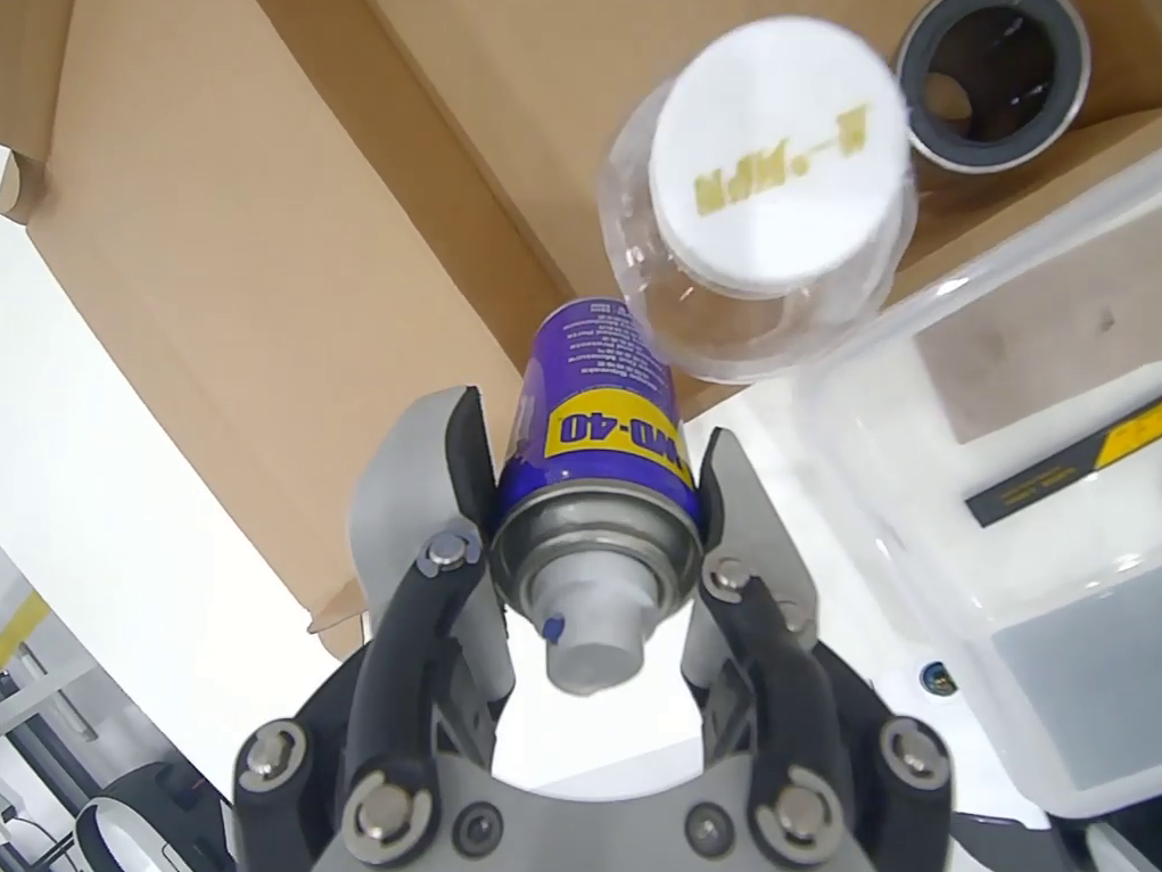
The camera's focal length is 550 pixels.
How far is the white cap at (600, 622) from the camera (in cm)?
10.0
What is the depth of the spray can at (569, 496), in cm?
11.2
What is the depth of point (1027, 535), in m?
0.25
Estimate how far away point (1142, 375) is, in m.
0.21
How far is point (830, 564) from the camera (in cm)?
27.4
